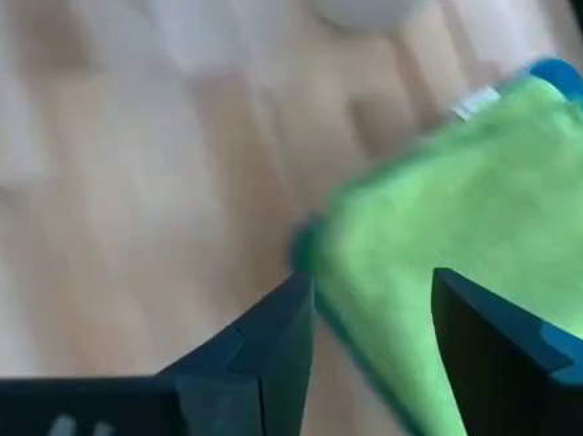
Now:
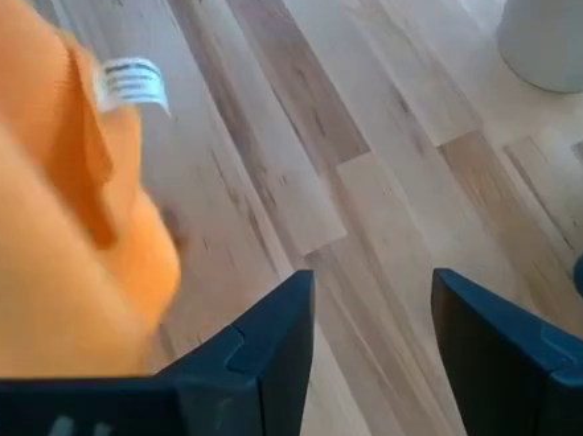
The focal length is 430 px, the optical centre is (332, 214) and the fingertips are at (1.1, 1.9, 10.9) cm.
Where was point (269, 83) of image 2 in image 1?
out of view
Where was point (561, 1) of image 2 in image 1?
out of view
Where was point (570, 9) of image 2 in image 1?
out of view
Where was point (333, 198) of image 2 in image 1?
[33, 118]
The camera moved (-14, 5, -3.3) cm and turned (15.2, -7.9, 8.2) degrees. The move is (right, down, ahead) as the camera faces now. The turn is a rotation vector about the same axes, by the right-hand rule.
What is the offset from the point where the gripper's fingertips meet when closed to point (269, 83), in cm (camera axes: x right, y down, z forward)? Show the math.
In image 1: out of view, so can't triangulate
Depth by eye ≈ 33.7 cm
Right of the camera = (x − centre x) × depth ÷ focal length = (269 − 332) × 33.7 ÷ 430 = -4.9 cm
Down from the camera = (y − centre y) × depth ÷ focal length = (83 − 214) × 33.7 ÷ 430 = -10.3 cm
From the fingertips = (right, down, depth) − fingertips = (-4.9, -10.3, 33.7) − (1.1, 1.9, 10.9) = (-6.0, -12.2, 22.8) cm
Between the fingers? no
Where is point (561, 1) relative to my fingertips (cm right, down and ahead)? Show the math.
In image 1: out of view, so can't triangulate
Depth by eye ≈ 26.9 cm
Right of the camera ≈ 14.5 cm
Down from the camera ≈ -13.5 cm
From the fingertips = (right, down, depth) − fingertips = (14.5, -13.5, 26.9) − (1.1, 1.9, 10.9) = (13.4, -15.4, 16.0) cm
Between the fingers? no
